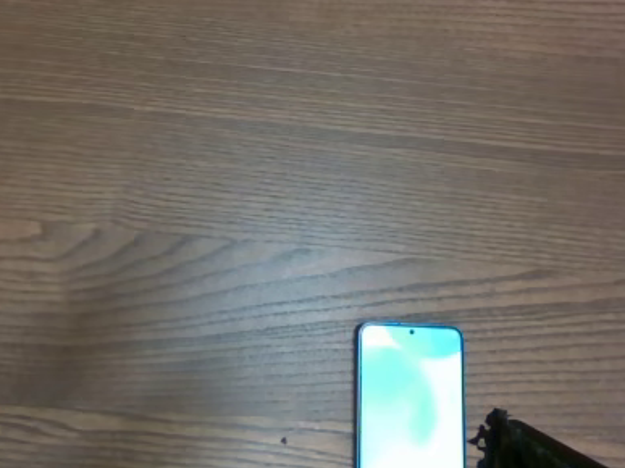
Ranking point (170, 412) and point (566, 342) by depth, the farther comes out as point (566, 342).
Point (352, 304) has a depth from the camera of thirty-eight centimetres.
Relative to the camera, point (213, 12) sits at a depth of forty centimetres.
Point (130, 349) sits thirty-three centimetres from the camera.
